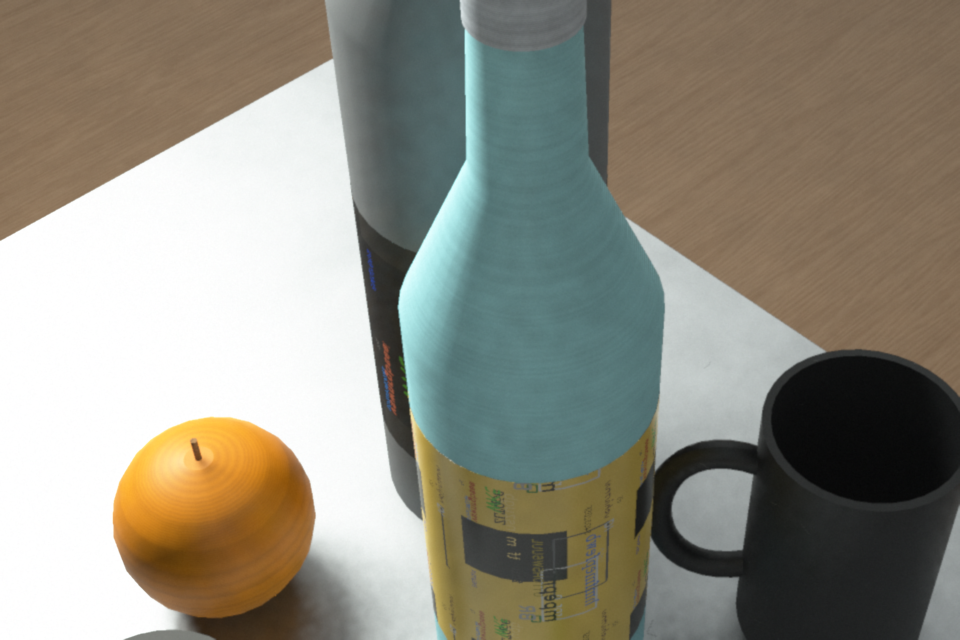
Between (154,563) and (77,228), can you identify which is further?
(77,228)

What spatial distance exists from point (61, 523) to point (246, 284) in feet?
0.485

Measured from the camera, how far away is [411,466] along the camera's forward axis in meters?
0.591

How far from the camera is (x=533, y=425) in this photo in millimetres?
418

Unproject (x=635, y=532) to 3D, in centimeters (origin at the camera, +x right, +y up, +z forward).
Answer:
(4.9, -6.7, 48.0)

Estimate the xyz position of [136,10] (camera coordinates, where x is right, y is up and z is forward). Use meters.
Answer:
(-0.469, 0.423, 2.088)

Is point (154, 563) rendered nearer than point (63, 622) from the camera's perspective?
Yes

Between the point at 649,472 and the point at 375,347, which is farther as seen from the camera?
the point at 375,347

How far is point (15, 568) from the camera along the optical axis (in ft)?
1.988

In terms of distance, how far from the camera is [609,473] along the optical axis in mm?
443

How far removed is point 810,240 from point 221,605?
4.172 feet

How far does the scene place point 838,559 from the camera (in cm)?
49.7

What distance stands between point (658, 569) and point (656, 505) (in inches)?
2.66

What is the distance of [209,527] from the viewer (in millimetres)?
539

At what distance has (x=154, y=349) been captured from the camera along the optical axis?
2.247ft

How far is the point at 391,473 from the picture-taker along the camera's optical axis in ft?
2.046

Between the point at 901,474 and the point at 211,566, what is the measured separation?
249mm
